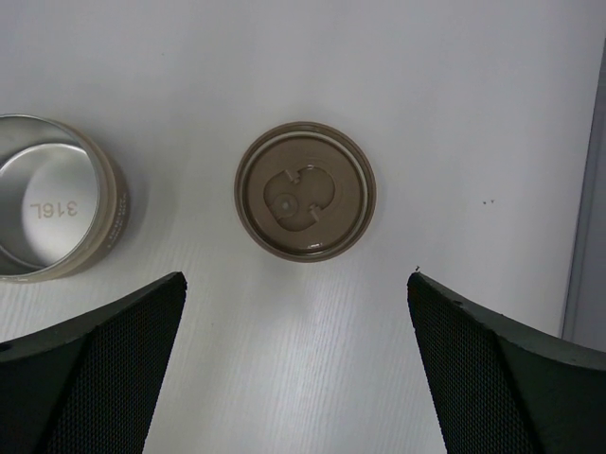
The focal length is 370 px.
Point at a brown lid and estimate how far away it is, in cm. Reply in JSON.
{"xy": [306, 191], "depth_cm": 31.0}
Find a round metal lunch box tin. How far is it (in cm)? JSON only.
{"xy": [63, 193], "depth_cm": 29.2}
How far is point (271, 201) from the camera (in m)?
0.306
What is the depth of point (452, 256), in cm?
32.7
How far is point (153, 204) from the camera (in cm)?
30.3
